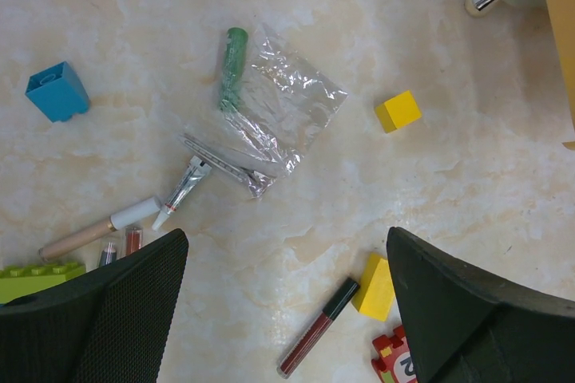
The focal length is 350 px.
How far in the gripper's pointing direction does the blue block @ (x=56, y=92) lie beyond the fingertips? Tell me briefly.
Still 14.7 cm.
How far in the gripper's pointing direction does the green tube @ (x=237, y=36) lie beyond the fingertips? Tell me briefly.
Still 20.0 cm.
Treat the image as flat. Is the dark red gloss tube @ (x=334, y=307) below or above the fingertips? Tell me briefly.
In the image, the dark red gloss tube @ (x=334, y=307) is below the fingertips.
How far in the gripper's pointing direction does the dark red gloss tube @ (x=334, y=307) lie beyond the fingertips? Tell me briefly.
Still 3.4 cm.
